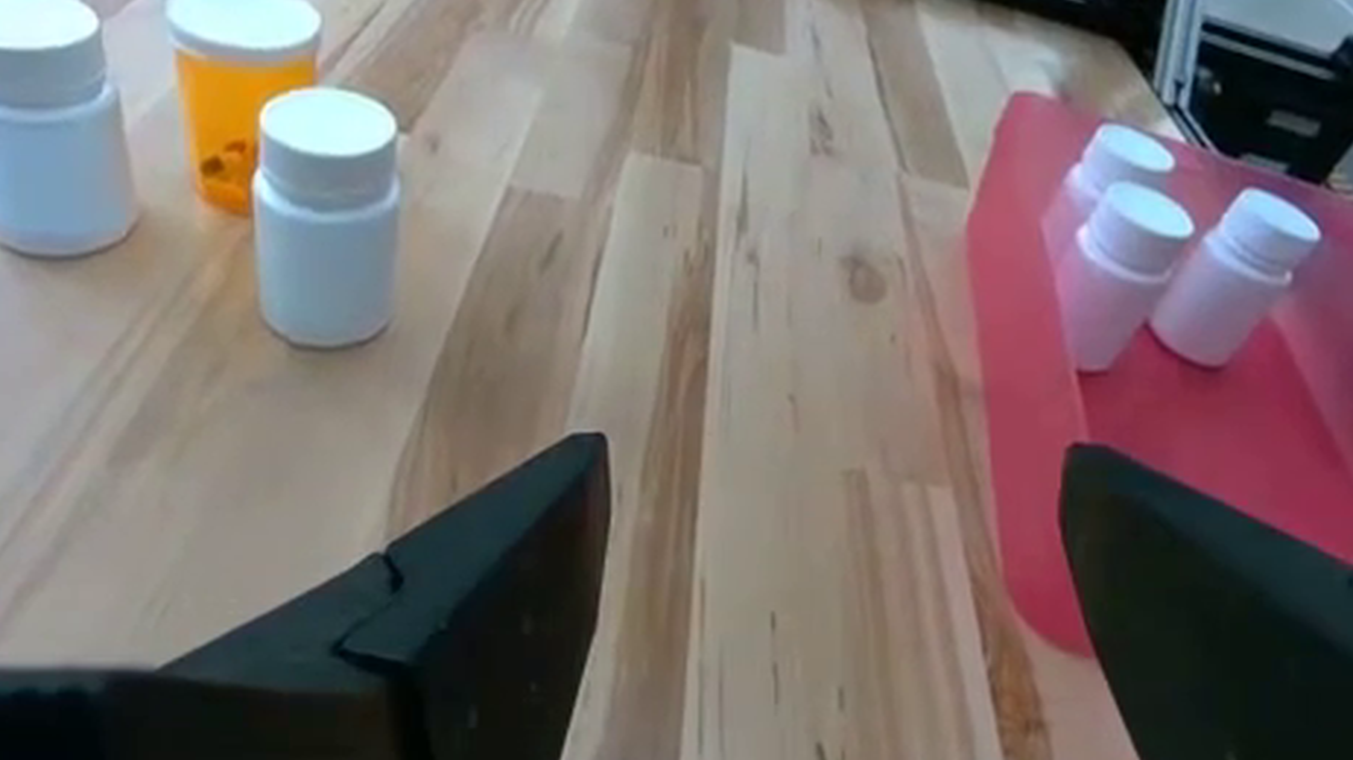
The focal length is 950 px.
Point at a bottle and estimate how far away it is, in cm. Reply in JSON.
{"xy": [1255, 249], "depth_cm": 39.1}
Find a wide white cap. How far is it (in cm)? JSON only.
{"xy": [331, 130], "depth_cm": 26.2}
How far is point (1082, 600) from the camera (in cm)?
10.1
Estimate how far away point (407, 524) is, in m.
0.257
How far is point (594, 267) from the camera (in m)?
0.362
